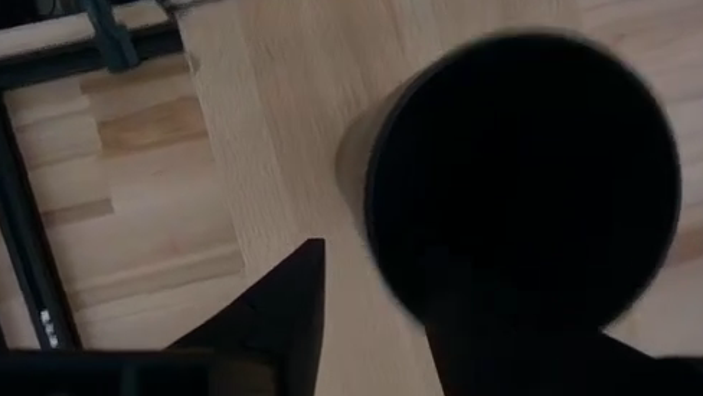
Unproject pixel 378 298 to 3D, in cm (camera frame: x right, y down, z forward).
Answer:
(1.3, 5.0, 23.5)

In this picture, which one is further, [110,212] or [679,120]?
[679,120]

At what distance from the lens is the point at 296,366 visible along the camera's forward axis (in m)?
0.071

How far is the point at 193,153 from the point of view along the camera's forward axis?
1.159 ft

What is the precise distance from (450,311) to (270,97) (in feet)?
0.496

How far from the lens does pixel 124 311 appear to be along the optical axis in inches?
14.37

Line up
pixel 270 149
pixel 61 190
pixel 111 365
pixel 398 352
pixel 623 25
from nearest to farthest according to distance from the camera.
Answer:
pixel 111 365
pixel 270 149
pixel 398 352
pixel 61 190
pixel 623 25

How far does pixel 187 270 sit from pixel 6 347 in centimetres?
15.2

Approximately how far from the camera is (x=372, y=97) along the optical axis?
0.220 meters

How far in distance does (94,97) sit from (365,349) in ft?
0.882

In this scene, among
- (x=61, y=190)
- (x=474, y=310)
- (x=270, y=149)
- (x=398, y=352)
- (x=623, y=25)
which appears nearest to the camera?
(x=474, y=310)

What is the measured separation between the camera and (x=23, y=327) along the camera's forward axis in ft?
1.166

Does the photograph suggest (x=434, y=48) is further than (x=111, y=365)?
Yes

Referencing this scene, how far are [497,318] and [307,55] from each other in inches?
6.65

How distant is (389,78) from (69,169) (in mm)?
265

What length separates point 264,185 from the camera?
0.220 meters

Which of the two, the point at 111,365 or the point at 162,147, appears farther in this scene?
the point at 162,147

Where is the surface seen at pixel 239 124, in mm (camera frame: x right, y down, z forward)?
(-52, -34, 214)

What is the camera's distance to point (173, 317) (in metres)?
0.371

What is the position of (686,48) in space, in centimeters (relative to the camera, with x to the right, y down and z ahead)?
(28.3, -12.7, 39.7)

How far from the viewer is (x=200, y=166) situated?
356 mm

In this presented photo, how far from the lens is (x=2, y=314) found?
0.352 metres
